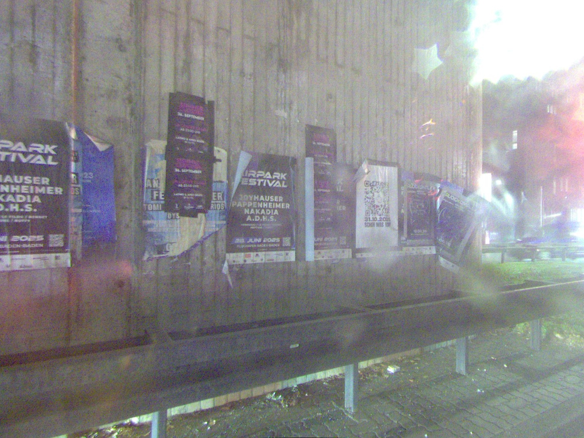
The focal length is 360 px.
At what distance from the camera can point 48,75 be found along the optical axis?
2154 millimetres

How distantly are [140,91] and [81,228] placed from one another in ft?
3.04

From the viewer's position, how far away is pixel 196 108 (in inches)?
102

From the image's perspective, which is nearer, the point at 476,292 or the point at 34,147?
the point at 34,147

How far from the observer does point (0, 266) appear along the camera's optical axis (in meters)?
2.05

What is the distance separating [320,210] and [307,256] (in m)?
0.42

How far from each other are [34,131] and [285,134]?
1.67 m

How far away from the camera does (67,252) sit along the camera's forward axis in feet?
7.25

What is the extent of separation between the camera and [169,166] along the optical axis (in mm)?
2494

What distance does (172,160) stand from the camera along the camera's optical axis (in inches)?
98.7

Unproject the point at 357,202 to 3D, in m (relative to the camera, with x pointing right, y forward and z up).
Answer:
(0.62, 3.38, 0.15)

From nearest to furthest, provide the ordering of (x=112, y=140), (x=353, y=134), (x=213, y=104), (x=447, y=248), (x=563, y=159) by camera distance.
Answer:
(x=112, y=140), (x=213, y=104), (x=353, y=134), (x=447, y=248), (x=563, y=159)

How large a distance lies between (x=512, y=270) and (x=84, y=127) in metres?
10.3

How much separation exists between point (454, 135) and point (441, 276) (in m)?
1.56

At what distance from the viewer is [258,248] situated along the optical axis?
2.85 metres

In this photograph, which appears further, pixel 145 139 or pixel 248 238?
pixel 248 238

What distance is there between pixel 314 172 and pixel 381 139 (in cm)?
92

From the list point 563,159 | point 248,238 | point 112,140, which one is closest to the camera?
point 112,140

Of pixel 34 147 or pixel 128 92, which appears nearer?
pixel 34 147

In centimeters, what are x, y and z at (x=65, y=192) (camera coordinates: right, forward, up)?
(-138, 225, 15)

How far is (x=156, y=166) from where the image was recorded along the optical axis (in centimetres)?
248

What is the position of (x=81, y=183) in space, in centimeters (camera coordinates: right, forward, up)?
(-132, 230, 21)

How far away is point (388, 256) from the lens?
3.58 metres
